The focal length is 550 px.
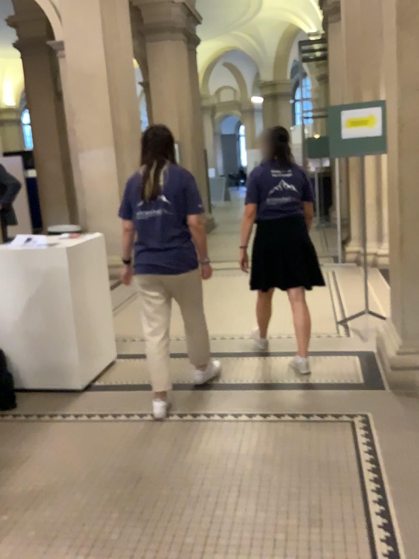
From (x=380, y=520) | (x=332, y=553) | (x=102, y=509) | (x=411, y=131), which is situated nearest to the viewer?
(x=332, y=553)

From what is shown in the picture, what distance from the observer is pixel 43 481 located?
2.69 meters

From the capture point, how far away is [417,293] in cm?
335

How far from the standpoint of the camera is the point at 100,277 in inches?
153

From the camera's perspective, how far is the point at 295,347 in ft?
13.6

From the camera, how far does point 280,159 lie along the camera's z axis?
370 cm

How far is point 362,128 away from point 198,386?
7.51 feet

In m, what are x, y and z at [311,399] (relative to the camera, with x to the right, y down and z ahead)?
(0.61, 0.71, 3.34)

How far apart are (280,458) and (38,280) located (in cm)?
197

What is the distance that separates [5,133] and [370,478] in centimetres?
354

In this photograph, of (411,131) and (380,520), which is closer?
(380,520)

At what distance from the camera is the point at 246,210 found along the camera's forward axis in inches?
148

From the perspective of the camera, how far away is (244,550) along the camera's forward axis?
2109 millimetres

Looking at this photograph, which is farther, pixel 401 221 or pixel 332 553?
pixel 401 221

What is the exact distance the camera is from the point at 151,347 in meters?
3.29

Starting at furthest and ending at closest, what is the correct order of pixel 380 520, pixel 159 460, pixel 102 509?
pixel 159 460
pixel 102 509
pixel 380 520

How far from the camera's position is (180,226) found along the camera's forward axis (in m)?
3.21

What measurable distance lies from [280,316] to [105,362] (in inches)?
65.6

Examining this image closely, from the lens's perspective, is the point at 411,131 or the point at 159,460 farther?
the point at 411,131

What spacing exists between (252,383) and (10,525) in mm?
1733

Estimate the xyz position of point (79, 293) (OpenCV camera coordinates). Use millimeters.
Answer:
(-860, 91, 3693)

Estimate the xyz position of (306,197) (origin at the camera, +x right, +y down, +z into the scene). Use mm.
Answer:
(677, -569, 3842)

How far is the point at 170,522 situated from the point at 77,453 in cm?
82
